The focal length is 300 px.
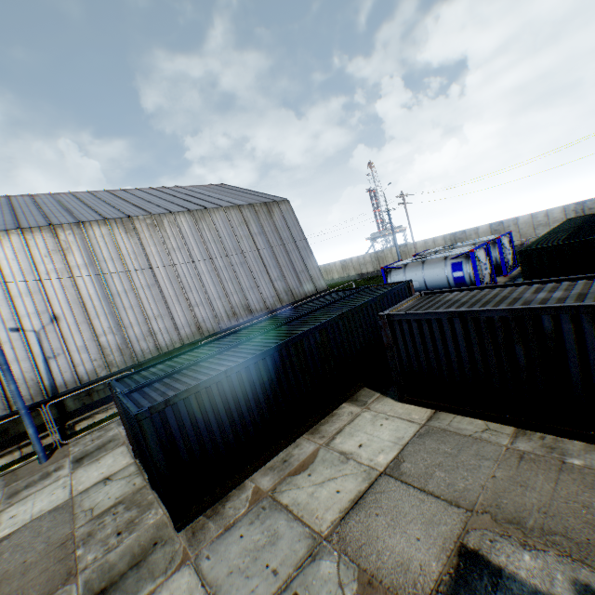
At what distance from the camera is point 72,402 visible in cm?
1611

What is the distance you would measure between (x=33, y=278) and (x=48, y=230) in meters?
3.15

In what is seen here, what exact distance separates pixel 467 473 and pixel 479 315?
137 inches

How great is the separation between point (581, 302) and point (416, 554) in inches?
227

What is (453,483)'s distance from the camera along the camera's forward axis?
6.15 meters

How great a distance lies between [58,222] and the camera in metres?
18.4

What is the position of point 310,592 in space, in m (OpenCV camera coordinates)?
(0.21, 4.86, 4.90)

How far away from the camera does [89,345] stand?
17156 millimetres

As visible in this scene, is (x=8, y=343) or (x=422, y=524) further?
(x=8, y=343)

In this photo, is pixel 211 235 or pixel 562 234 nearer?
pixel 562 234

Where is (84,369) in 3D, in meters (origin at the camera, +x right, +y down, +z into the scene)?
(-11.97, 4.04, 16.69)

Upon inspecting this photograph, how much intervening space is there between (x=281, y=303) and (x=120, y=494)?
17.5 metres

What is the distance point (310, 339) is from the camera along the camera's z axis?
9.95 meters

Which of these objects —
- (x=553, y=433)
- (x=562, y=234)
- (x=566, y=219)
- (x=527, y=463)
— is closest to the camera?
(x=527, y=463)

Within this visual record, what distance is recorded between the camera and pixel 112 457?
11445 millimetres

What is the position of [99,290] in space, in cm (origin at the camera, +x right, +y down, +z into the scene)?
(-1213, -43, 1827)

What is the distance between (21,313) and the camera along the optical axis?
16.0m

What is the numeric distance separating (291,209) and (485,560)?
28.0 meters

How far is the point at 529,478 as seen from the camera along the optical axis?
228 inches

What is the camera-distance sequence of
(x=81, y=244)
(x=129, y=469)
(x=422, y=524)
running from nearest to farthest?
(x=422, y=524)
(x=129, y=469)
(x=81, y=244)

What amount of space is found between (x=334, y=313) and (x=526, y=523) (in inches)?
310

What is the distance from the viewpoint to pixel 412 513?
18.9ft

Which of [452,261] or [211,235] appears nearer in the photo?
[452,261]
